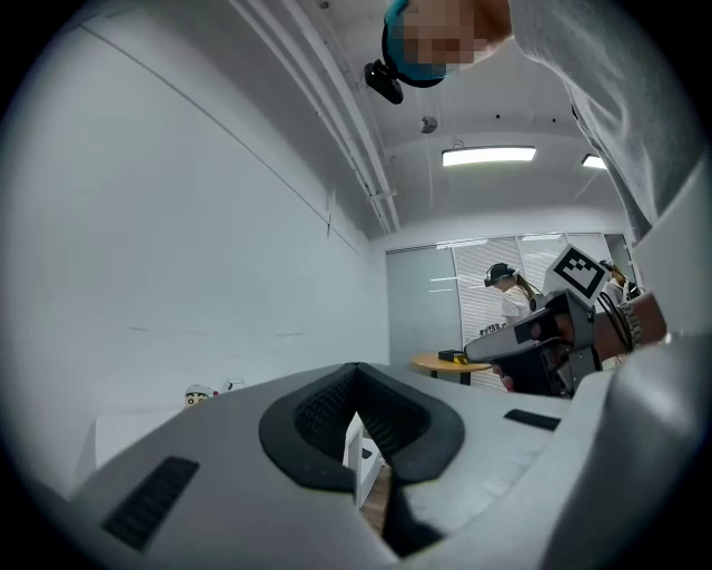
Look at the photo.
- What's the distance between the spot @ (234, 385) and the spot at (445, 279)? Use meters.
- 2.7 metres
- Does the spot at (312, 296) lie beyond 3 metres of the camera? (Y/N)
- N
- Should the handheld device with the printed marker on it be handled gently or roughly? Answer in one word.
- Gently
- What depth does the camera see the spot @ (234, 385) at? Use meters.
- 0.6 metres
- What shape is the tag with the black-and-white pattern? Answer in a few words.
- It is square.
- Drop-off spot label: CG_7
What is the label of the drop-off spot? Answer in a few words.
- CG_7
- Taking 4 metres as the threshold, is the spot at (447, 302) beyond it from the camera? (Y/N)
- N
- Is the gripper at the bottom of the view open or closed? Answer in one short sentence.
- The gripper looks closed, with its finger tips meeting.
